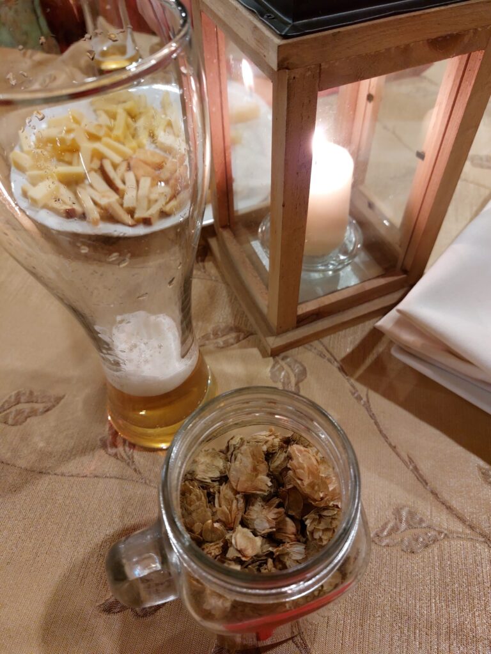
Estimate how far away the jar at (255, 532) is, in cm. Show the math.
Edge pixels: (109, 550), (369, 550)
True span ≈ 12.0 cm
Span in the image = 369 - 109 = 260 px
Focal length ≈ 450 px
Distance = focal length * true span / span in the image = 450 * 12.0 / 260 = 20.8 cm
